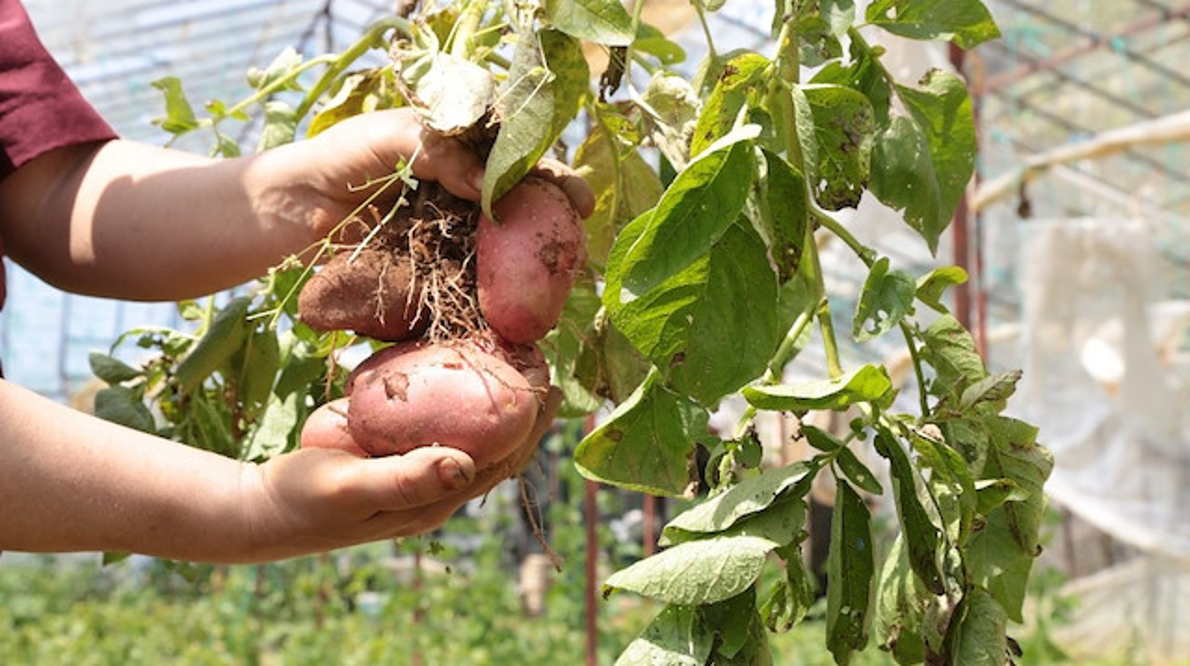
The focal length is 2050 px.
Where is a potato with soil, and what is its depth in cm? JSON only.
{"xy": [447, 399], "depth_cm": 108.9}
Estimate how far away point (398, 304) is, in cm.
115.8
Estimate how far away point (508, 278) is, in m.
1.14
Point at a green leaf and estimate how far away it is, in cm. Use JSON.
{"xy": [534, 106], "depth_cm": 109.9}
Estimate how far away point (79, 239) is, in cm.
132.6
